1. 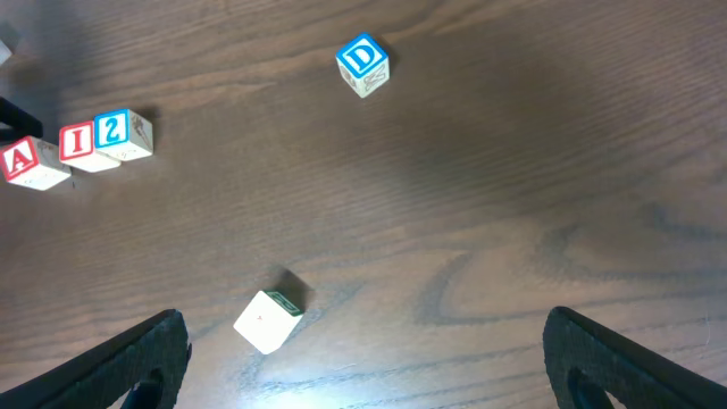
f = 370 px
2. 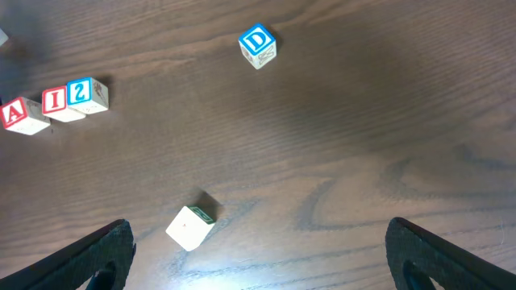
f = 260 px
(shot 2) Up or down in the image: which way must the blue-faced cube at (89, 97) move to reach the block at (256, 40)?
up
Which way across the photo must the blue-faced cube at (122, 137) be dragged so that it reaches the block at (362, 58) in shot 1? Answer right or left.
right
